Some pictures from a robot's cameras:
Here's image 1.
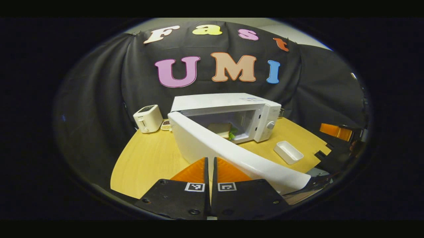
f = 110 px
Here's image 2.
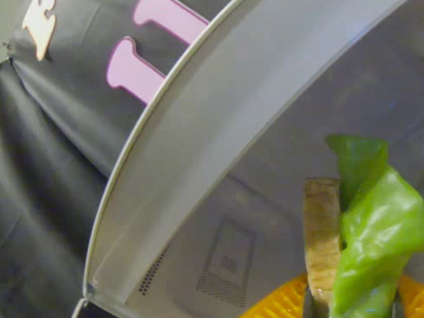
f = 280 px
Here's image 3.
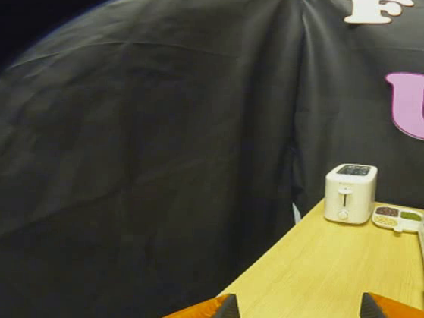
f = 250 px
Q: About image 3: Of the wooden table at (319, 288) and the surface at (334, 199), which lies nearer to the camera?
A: the wooden table at (319, 288)
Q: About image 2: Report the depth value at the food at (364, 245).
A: 0.087 meters
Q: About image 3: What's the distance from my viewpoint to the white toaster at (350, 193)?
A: 0.505 meters
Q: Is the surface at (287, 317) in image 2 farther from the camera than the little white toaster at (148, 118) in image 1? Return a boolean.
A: false
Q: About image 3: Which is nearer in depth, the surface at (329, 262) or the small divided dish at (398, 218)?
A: the surface at (329, 262)
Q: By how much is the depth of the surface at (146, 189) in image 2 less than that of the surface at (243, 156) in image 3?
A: 0.544 meters
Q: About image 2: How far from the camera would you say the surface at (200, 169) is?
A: 0.096 meters
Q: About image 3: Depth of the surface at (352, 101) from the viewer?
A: 0.685 meters
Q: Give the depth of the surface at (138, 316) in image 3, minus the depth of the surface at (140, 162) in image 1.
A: 0.123 meters
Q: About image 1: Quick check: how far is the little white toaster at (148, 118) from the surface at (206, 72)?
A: 0.503 meters
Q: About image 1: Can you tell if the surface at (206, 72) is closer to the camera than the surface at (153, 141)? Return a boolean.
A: false
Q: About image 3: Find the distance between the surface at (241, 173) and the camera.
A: 0.653 meters
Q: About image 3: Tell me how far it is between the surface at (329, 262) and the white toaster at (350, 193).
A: 0.214 meters
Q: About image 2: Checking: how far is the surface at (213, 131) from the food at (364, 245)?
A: 0.071 meters
